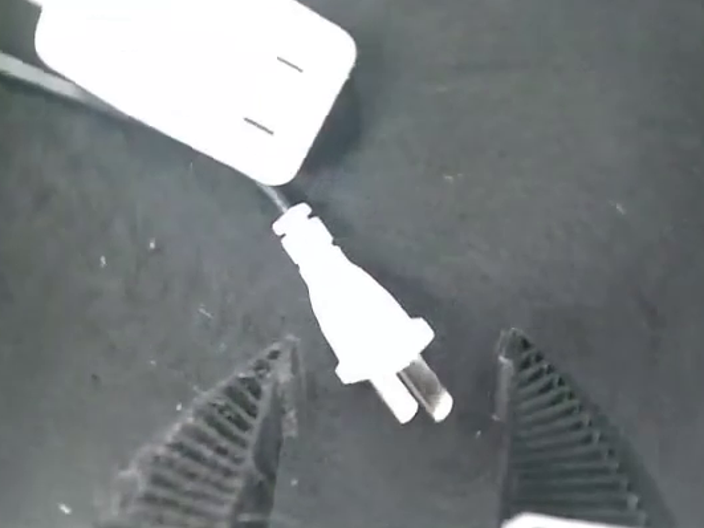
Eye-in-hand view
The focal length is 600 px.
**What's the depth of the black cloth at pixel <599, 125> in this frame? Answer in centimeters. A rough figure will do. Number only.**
13

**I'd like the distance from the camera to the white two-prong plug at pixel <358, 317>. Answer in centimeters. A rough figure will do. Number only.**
12

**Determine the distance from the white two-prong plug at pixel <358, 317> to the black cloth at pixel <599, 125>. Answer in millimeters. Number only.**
66

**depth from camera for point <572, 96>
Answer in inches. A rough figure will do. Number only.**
5

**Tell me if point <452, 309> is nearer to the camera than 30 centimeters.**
yes

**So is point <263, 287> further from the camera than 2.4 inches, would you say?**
yes

